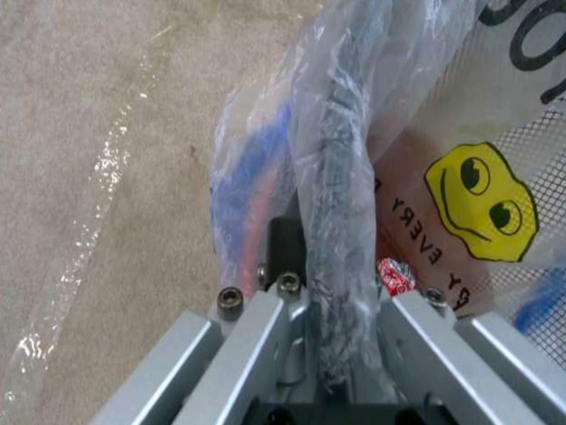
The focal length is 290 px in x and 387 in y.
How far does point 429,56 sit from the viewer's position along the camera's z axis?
0.435 feet

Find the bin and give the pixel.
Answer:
[337, 151]

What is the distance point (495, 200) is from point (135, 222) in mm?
419

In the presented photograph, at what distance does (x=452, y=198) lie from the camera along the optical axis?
0.678ft

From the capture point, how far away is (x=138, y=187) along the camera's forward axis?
0.440 metres

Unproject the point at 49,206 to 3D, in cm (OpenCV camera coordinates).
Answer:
(-32.1, -0.6, 40.6)

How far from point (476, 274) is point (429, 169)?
0.066m

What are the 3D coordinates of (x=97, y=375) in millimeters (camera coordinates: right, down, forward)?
(-223, 147, 355)

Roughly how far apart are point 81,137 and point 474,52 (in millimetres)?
501

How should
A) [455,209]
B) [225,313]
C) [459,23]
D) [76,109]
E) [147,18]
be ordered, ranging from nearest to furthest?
[225,313], [459,23], [455,209], [76,109], [147,18]

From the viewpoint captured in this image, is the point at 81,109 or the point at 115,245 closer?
the point at 115,245

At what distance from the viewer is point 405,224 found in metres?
0.237

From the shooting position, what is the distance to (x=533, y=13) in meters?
0.132

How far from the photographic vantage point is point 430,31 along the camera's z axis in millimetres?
125

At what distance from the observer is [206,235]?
1.442ft

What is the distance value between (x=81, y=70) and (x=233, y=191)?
18.95 inches

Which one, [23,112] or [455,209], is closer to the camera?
[455,209]

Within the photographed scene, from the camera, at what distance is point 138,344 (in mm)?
374
